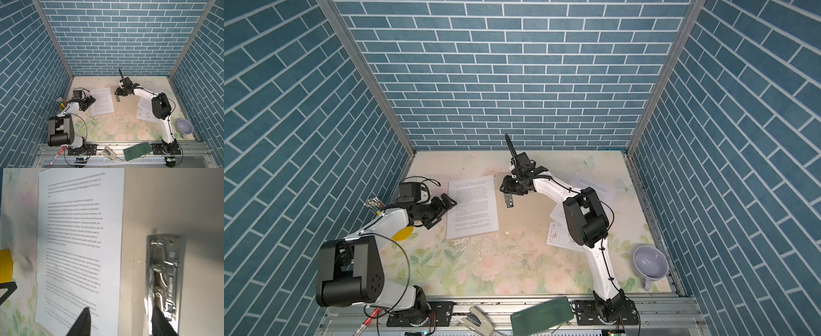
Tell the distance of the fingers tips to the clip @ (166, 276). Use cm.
7.6

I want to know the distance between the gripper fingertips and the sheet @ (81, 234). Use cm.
15.0

